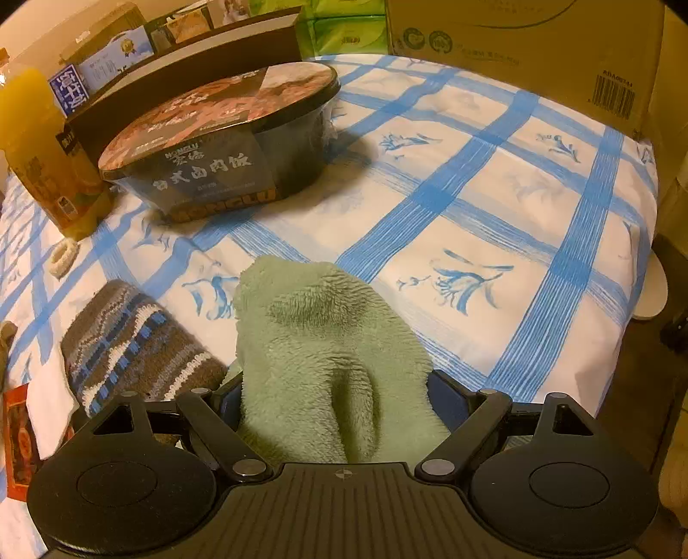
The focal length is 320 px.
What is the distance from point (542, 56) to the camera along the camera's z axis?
0.26 m

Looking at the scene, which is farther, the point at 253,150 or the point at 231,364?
the point at 253,150

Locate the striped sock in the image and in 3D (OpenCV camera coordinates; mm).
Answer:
(129,340), at (-139, 28, 176)

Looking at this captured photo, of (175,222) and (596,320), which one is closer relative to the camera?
(596,320)

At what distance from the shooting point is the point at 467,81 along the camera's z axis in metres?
0.34

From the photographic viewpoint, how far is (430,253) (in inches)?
7.87

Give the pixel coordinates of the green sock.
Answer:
(318, 344)

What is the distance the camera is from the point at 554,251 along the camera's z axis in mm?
185

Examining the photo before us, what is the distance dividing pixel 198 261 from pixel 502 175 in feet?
0.83

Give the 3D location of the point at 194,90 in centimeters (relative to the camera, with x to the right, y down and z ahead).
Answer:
(-14.2, -19.9, 23.8)

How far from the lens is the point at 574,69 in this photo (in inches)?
9.43

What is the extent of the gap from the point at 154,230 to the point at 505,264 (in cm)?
29.0

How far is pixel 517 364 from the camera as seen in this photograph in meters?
0.15

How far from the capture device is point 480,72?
1.135ft

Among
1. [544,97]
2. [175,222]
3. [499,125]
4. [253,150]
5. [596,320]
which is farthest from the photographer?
[544,97]

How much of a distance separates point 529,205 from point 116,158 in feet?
1.04

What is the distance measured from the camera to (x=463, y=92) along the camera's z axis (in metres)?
0.32

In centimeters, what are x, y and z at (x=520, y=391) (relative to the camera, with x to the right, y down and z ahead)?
(9.1, 4.8, 14.3)

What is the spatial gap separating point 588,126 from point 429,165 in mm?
244
